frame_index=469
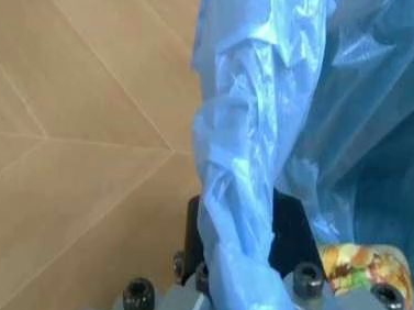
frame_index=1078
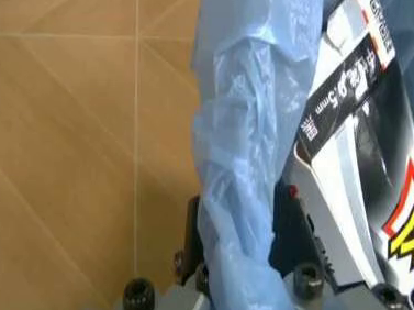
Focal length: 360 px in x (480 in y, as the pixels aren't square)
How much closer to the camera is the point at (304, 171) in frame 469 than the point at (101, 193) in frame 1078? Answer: 0.271 m.
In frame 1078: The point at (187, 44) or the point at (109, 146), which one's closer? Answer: The point at (109, 146).
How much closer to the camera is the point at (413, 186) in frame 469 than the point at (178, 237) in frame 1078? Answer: 0.249 m.
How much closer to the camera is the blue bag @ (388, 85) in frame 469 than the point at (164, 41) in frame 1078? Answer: 0.445 m.
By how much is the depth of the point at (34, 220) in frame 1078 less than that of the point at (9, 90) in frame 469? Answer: 0.129 m.
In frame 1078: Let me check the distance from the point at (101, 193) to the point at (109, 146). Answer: 0.062 m.
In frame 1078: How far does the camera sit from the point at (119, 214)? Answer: 0.492 m.
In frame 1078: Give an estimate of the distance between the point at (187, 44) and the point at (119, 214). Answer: 0.282 m.
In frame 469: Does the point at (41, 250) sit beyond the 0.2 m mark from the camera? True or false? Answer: True.
